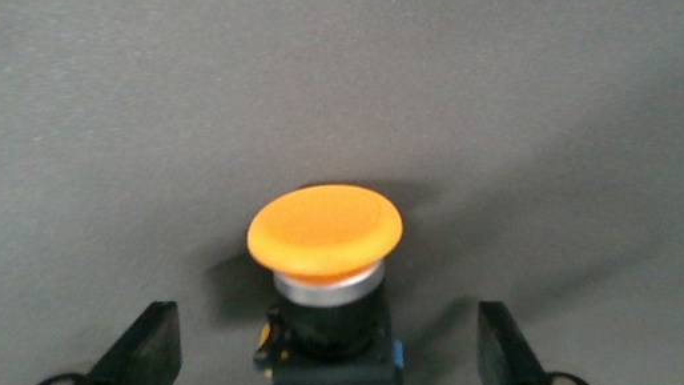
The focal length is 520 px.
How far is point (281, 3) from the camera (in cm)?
13.7
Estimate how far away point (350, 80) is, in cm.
14.3
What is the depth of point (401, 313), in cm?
16.3
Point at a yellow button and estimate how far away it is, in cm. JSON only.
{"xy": [320, 233], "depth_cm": 12.7}
